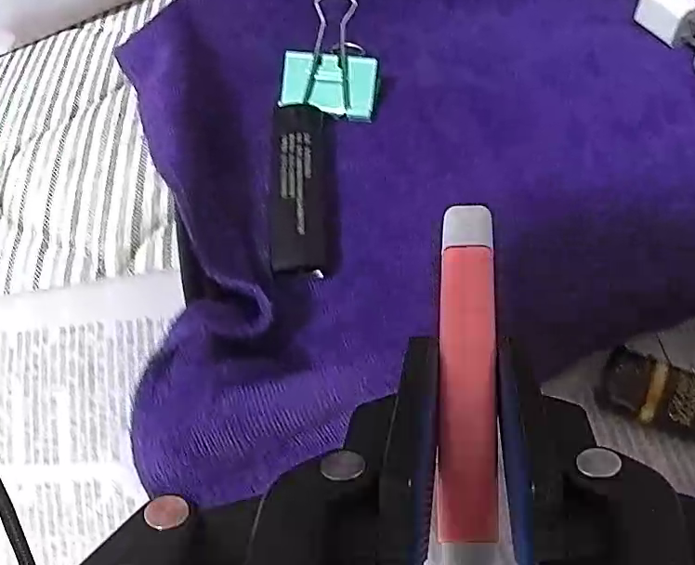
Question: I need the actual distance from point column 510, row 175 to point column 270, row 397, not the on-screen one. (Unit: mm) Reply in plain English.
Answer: From point column 510, row 175 to point column 270, row 397 it is 134 millimetres.

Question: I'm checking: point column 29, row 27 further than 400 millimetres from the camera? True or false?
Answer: false

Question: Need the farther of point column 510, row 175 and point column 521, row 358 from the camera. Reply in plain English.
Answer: Ranking point column 510, row 175 and point column 521, row 358 by depth, the farther comes out as point column 510, row 175.

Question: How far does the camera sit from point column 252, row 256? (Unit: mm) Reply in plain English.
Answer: Point column 252, row 256 lies at roughly 200 millimetres from the camera.

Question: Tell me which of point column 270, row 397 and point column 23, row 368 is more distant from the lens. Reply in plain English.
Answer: Checking point column 270, row 397 against point column 23, row 368, the farther from the camera turns out to be point column 23, row 368.

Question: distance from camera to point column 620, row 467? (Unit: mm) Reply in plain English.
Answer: From the viewpoint of this photo, point column 620, row 467 is 73 millimetres away.

